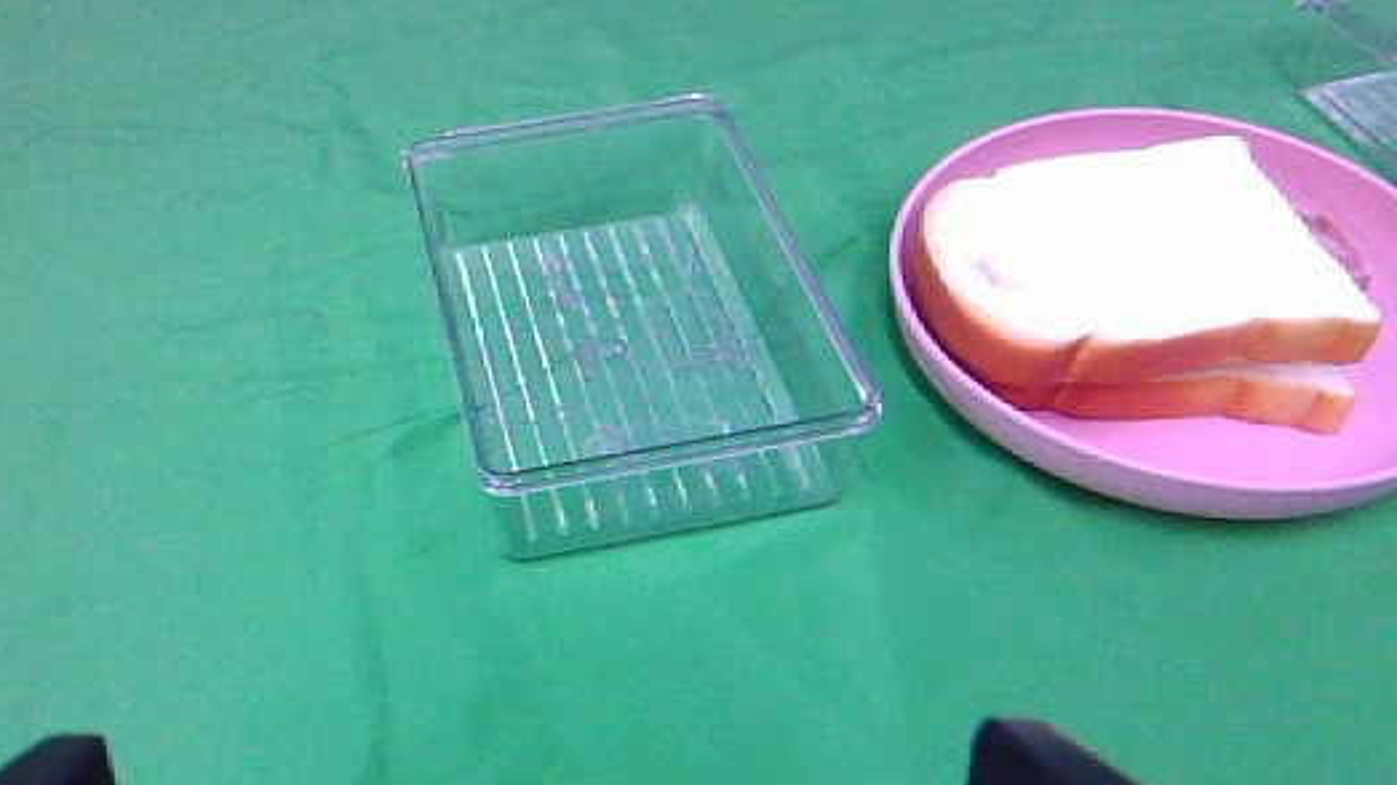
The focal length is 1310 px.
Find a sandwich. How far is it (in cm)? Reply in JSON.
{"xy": [1133, 284], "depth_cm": 45.1}
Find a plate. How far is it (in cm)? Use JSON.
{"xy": [1216, 465], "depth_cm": 46.3}
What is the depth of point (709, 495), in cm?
45.3
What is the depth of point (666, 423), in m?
0.489
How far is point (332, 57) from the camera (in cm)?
66.6
